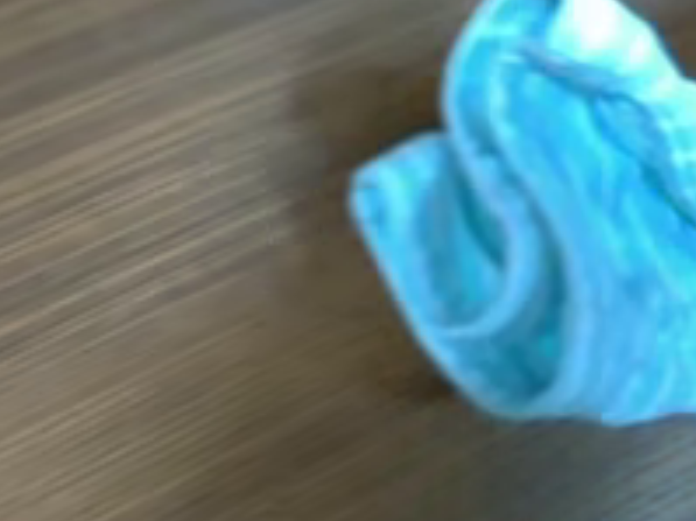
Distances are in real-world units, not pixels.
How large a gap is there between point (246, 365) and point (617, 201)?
0.11 m

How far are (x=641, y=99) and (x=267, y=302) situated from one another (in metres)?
0.11

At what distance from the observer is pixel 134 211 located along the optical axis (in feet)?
0.85

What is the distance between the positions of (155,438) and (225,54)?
0.305 ft

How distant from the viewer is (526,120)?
0.961 ft

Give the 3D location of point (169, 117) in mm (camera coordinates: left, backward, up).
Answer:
(43, -265, 34)

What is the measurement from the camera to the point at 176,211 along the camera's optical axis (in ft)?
0.86

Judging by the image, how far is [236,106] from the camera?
272 millimetres

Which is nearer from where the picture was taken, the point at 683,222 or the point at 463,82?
the point at 463,82

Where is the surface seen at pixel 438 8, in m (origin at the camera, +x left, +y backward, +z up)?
(-0.022, -0.297, 0.064)

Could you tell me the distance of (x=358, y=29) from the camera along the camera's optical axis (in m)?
0.29

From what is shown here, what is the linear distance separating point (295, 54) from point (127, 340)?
0.269 ft

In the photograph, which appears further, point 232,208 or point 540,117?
point 540,117

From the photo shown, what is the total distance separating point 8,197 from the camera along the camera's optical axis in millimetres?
247

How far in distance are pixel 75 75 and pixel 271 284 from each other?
0.220 feet

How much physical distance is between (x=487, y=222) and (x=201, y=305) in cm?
7.6

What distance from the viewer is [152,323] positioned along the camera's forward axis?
0.26 metres

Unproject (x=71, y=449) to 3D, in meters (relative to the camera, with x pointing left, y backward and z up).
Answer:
(0.062, -0.246, -0.042)

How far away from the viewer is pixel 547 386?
11.27 inches

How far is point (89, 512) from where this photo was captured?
9.68 inches

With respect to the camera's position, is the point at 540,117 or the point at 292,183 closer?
the point at 292,183
